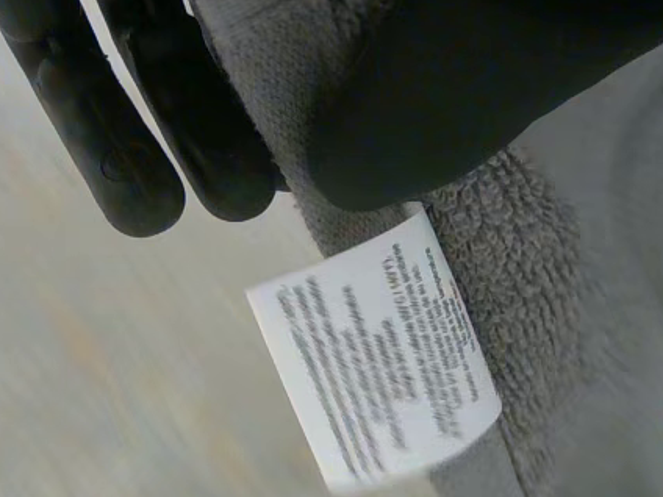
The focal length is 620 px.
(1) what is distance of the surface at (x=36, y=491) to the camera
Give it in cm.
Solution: 49.4cm
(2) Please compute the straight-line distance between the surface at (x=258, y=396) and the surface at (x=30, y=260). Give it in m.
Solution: 0.245m
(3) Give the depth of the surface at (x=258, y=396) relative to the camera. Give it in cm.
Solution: 50.6cm
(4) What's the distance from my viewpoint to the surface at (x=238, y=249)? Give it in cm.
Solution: 54.3cm
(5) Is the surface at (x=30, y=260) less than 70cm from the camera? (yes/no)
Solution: yes
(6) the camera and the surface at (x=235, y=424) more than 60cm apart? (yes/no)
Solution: no
